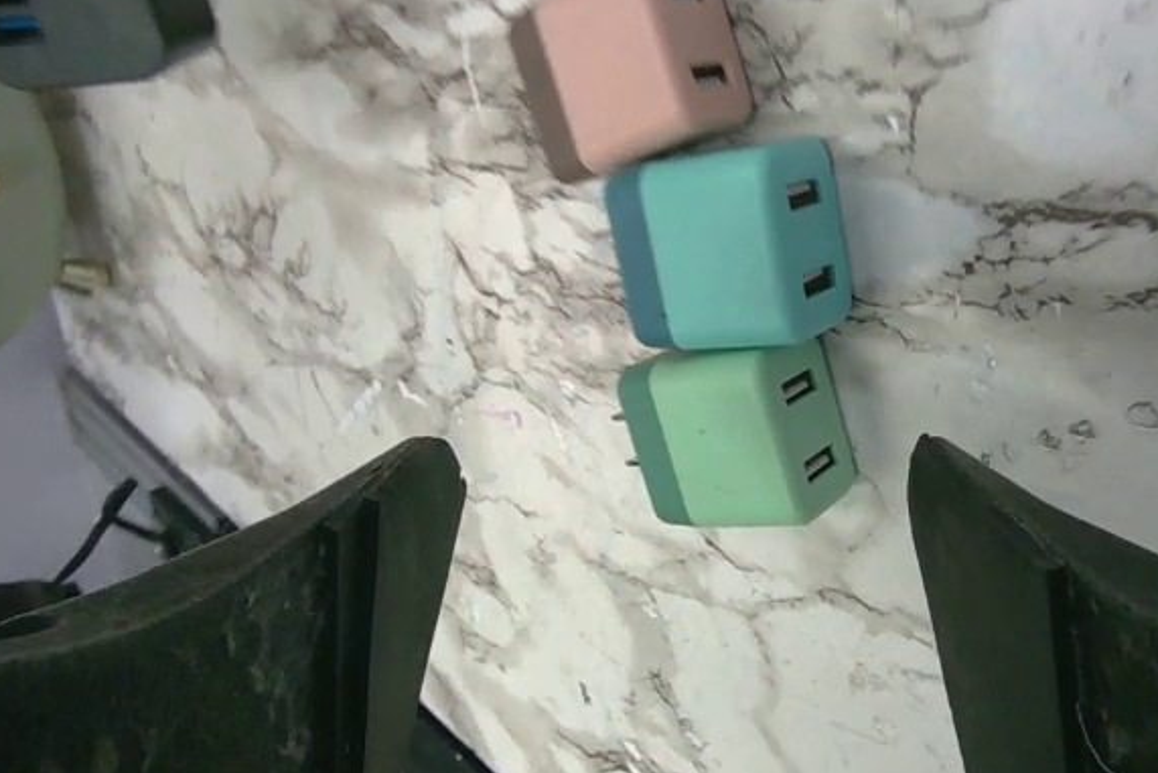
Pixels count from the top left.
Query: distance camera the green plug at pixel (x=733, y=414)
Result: Maybe 7.5 inches.
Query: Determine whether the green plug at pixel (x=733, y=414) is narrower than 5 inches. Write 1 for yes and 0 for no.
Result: 1
